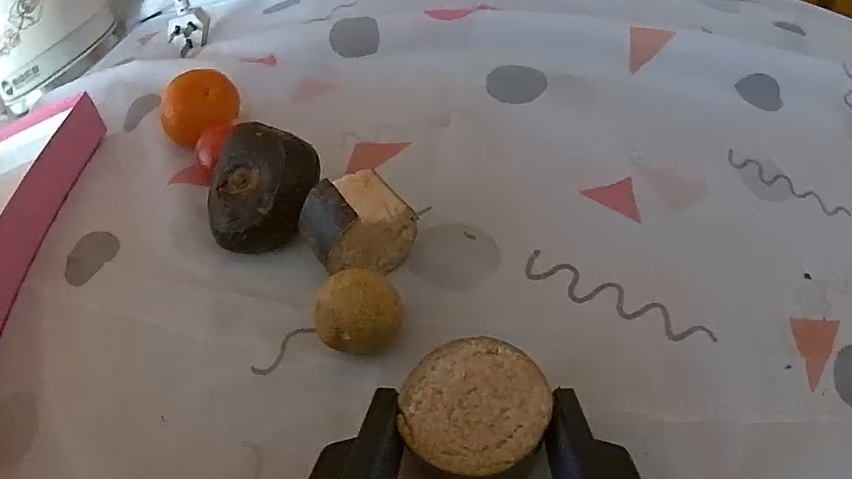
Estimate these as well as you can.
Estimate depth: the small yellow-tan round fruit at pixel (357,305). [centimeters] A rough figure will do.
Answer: ~13 centimeters
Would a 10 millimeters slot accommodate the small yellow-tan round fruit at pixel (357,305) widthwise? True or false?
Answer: False
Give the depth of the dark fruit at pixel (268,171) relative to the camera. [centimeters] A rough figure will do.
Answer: ~16 centimeters
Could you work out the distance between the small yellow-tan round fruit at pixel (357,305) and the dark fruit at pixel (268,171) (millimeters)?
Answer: ~66 millimeters
